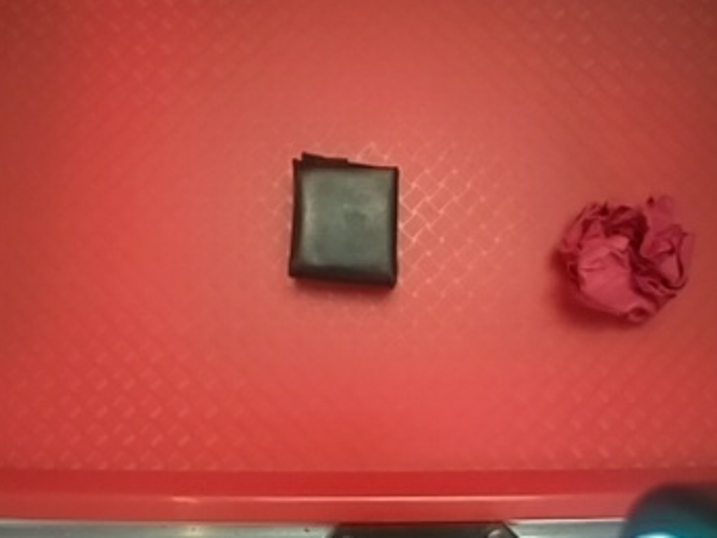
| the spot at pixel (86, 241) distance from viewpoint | 0.29 meters |
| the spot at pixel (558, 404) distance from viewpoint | 0.28 meters |
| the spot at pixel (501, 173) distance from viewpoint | 0.30 meters |
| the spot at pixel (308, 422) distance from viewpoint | 0.28 meters |
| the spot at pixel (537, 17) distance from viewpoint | 0.31 meters |
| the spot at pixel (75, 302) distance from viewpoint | 0.28 meters |
